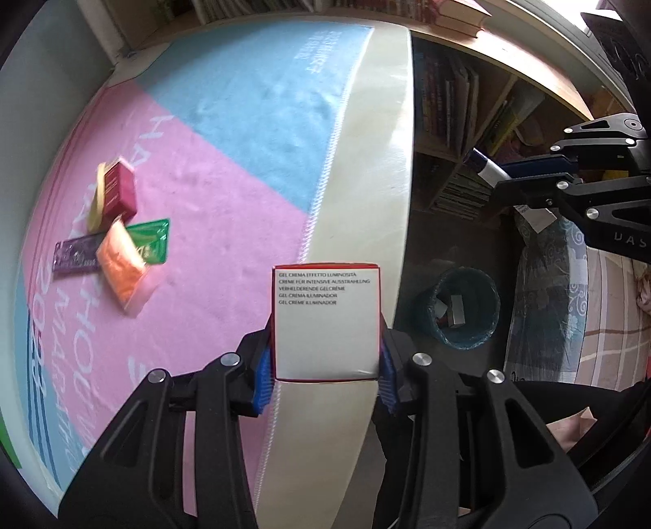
1. Not the pixel distance, the real one: how far is pixel (482,263) from pixel (377,96)?
964 millimeters
2. Depth-wise, pixel (366,201) or pixel (473,266): which comes first?
pixel (366,201)
3. What's the z-distance of pixel (336,274) from the camera?
87 millimeters
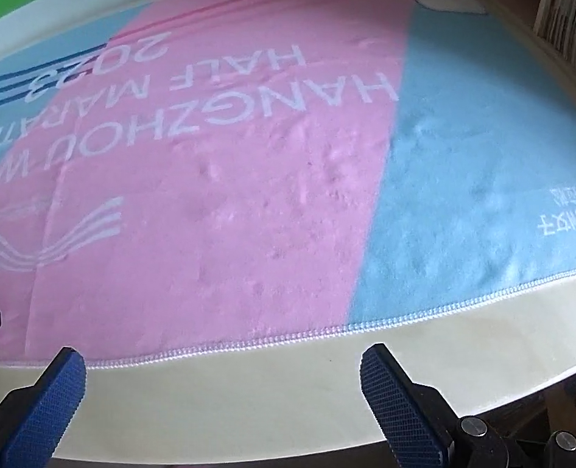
4. Not the pixel distance, the real one: how far is pixel (158,460) from pixel (64,283)?
155 millimeters
5. Depth-wise, pixel (408,288) or pixel (152,432): which comes first?
pixel (152,432)
6. What's the z-distance of pixel (379,326) from the camera?
228 millimeters
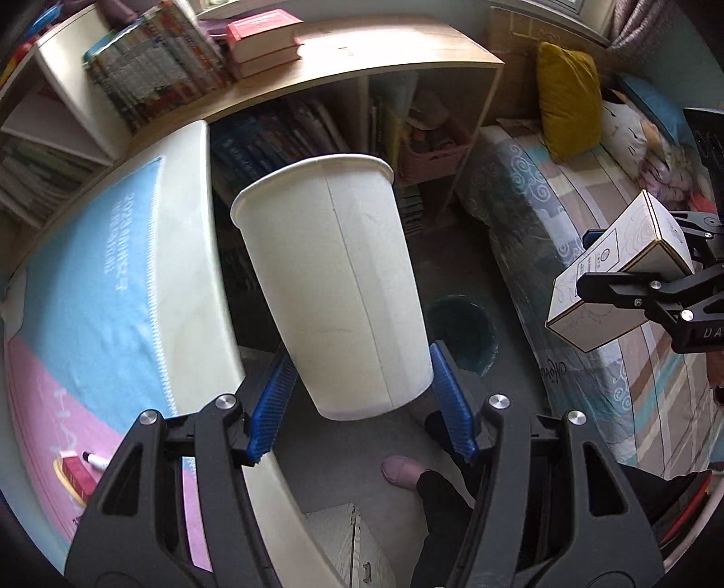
7. Not the pixel distance, the real one: how far is pixel (306,62) from pixel (297,75)?
48 millimeters
8. Depth-wise, pixel (297,75) or pixel (161,311): which comes first?
pixel (161,311)
9. What's the z-distance of pixel (429,288) from the camera?
1000 millimeters
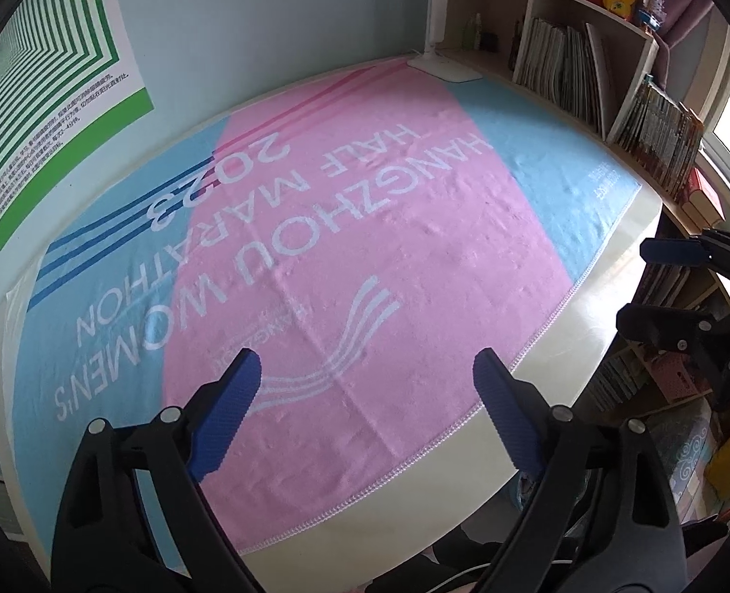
10. Not the pixel distance, the real one: how far is pixel (560,395) from pixel (248,261)?
315 millimeters
11. Depth-wise, pixel (509,266) or pixel (340,141): which comes first?
pixel (509,266)
12. What's the z-distance of pixel (388,240) from the camera?
277 millimeters
